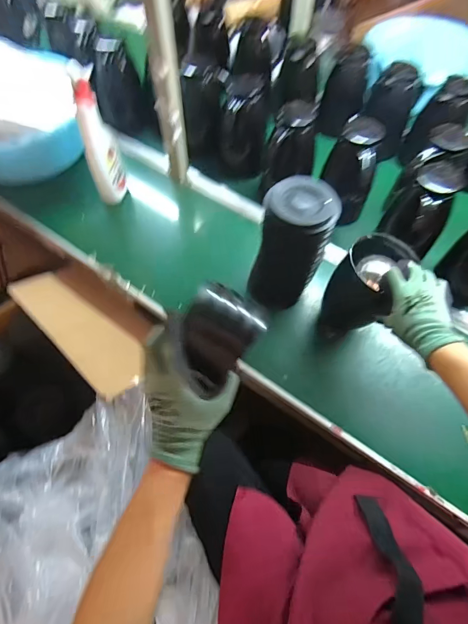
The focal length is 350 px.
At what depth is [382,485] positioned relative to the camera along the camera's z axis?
575 mm

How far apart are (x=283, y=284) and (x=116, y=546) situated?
1.792 feet

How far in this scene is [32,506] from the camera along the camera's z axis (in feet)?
1.890

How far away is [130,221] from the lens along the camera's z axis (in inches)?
38.63

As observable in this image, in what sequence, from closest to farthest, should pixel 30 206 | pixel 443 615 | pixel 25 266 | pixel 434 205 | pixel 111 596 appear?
pixel 111 596, pixel 443 615, pixel 434 205, pixel 30 206, pixel 25 266

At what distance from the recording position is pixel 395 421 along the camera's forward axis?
26.94 inches

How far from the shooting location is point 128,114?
103.3 centimetres

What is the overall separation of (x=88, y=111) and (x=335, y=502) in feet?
2.793

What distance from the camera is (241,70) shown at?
1037mm

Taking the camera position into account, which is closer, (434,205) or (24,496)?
(24,496)

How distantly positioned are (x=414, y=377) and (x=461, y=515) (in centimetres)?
23.2

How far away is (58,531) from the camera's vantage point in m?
0.576

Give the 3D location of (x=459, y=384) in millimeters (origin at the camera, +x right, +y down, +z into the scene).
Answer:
(271, 88, 424)

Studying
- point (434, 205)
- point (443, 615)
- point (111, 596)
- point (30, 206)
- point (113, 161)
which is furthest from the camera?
point (30, 206)

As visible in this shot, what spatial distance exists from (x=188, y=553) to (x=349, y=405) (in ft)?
1.324

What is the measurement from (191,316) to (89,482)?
16.61 inches

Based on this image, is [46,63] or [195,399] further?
[46,63]

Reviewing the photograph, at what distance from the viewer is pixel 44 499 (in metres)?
0.588

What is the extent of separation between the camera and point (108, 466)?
62.5 centimetres

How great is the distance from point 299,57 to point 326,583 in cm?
107.3

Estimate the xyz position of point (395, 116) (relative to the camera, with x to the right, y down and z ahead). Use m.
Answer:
(0.431, -0.522, 0.939)

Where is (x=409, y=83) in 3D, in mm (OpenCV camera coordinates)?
(434, -565, 869)

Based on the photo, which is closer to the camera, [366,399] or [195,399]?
[195,399]
